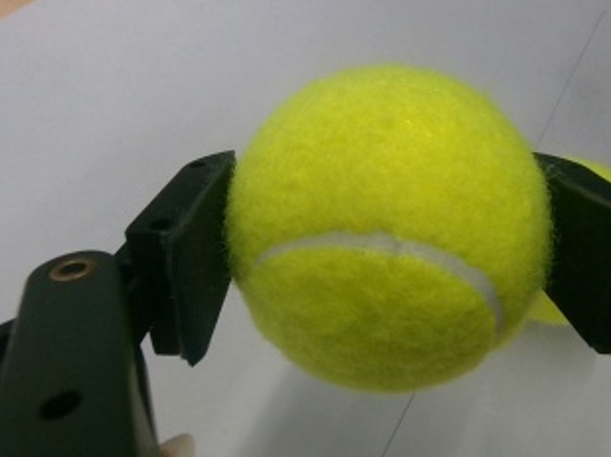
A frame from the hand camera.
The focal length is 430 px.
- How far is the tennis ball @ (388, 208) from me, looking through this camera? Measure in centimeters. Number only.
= 7.1
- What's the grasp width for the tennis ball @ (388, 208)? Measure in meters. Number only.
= 0.064
